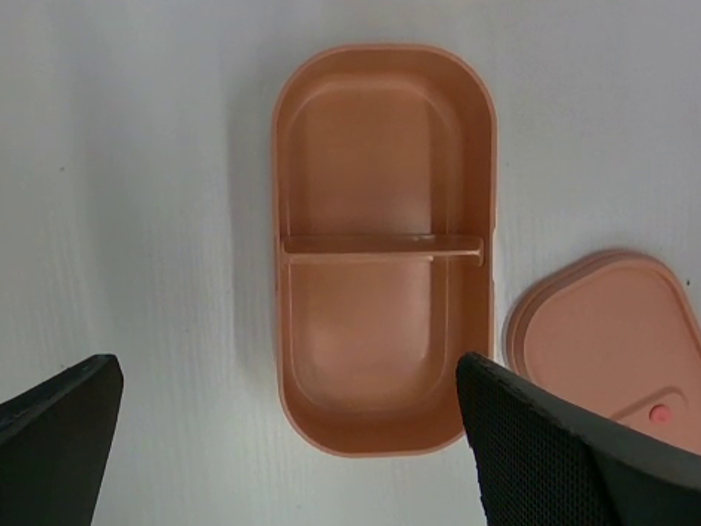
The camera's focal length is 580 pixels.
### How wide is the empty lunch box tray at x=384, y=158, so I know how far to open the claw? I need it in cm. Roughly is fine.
10 cm

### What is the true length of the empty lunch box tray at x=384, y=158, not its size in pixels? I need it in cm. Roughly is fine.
19 cm

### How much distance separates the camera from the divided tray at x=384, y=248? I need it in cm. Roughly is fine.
28 cm

